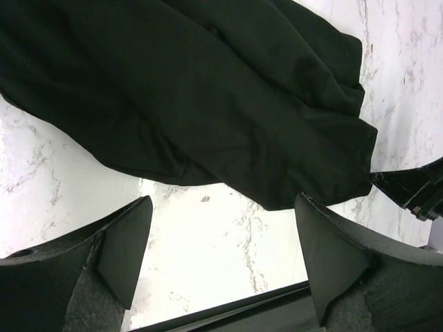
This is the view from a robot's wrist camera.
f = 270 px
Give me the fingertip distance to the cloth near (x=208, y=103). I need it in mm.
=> 141 millimeters
